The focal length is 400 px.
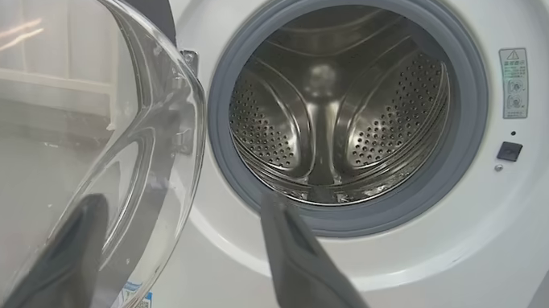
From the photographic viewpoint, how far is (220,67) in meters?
0.488

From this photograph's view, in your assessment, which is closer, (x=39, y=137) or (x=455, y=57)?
(x=39, y=137)

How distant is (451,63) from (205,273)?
425 mm

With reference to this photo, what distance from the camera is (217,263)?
22.96 inches

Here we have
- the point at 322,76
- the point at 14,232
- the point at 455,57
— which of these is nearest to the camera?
the point at 14,232

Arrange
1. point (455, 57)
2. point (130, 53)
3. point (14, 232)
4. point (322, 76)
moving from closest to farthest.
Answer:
1. point (14, 232)
2. point (130, 53)
3. point (455, 57)
4. point (322, 76)

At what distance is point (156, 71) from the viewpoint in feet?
1.033

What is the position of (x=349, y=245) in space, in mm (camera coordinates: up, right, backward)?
(-126, 100, -580)

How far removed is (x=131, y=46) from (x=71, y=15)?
0.208 ft

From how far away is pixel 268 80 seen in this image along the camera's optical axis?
32.67 inches

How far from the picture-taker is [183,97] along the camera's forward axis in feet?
1.111

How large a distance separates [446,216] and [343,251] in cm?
13.5

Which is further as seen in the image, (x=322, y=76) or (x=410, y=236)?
(x=322, y=76)

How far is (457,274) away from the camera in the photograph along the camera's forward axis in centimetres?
56.0

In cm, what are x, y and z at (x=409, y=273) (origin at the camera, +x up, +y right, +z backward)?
(-15.9, 17.5, -57.6)

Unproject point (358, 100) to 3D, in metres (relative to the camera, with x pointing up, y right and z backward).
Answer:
(0.106, 0.161, -0.824)

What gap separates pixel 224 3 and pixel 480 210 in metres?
0.403

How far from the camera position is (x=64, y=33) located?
0.236 metres

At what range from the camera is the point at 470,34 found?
0.475 m

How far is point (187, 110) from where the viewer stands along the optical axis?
13.62 inches

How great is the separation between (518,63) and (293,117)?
451mm

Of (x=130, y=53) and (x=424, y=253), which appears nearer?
(x=130, y=53)

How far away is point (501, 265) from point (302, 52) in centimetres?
47.9
